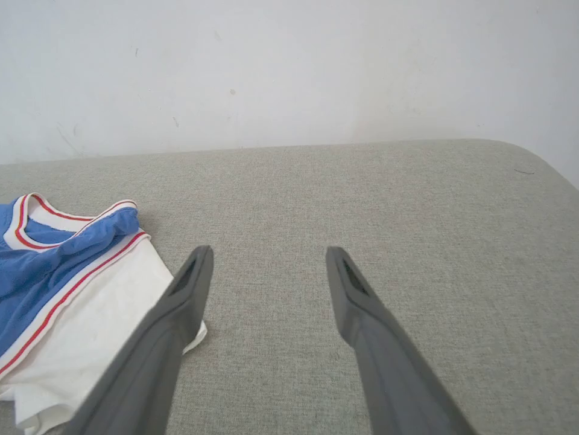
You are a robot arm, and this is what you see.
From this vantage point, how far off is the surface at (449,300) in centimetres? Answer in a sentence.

I'd say 22.5 cm.

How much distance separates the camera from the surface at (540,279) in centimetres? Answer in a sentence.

Its depth is about 23.8 cm.

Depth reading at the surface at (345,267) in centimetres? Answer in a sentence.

The depth is 9.7 cm.

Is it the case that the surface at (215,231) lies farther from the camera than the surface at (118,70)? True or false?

false

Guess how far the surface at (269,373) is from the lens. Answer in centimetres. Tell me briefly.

Maybe 19.2 cm.

